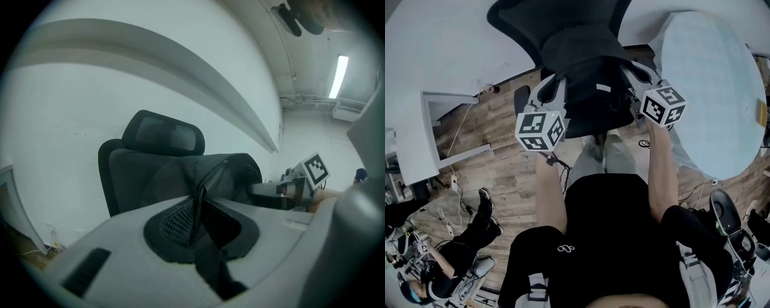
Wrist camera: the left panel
**Question:** More than 9 cm wide: is that true of the headrest at (x=162, y=134)? Answer in JSON.
**Answer:** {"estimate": true}

**Question:** How far is the headrest at (x=162, y=134) from where the picture was taken? Report lengths in cm. Answer in JSON.
**Answer:** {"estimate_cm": 39.4}

